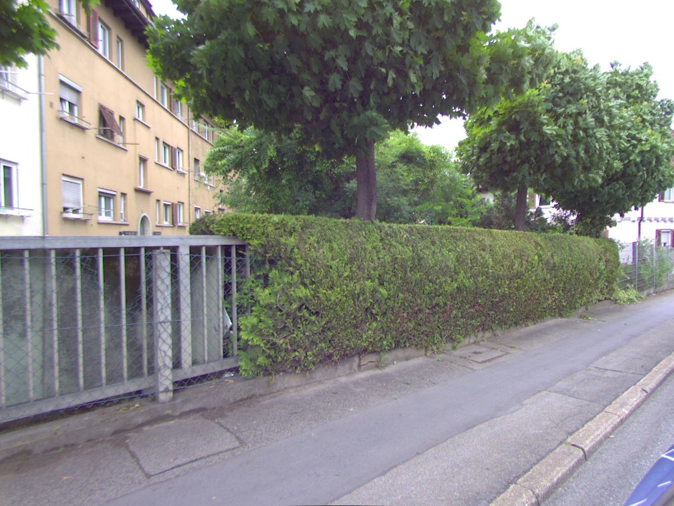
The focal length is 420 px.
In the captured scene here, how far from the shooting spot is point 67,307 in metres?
2.91

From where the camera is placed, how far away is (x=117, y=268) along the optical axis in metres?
3.11

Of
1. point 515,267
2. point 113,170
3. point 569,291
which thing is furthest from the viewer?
point 113,170

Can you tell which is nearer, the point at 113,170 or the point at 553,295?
the point at 553,295

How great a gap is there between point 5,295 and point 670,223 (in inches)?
1326

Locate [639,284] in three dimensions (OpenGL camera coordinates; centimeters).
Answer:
(913, -91, -1256)

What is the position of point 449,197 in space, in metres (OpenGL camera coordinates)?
(3.74, 1.77, -13.78)

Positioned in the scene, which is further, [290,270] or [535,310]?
[535,310]

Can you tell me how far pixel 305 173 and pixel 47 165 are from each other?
747 cm

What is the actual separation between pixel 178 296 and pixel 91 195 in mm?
13448

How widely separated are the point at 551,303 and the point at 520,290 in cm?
156

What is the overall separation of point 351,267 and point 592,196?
9.19m

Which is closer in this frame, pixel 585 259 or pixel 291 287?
pixel 291 287

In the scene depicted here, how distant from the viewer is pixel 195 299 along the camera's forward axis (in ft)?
11.6

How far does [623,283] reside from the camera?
1143cm

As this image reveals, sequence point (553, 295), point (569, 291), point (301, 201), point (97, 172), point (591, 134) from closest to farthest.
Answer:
point (591, 134), point (553, 295), point (569, 291), point (301, 201), point (97, 172)

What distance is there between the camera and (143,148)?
18733 millimetres

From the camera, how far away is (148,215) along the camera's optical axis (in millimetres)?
19260

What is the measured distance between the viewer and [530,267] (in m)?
6.83

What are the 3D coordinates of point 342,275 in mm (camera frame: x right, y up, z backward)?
(55, -216, -4097)

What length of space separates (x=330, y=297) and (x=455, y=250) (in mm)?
2242

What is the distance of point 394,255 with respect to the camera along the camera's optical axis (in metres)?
4.65

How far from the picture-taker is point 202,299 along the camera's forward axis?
352 centimetres
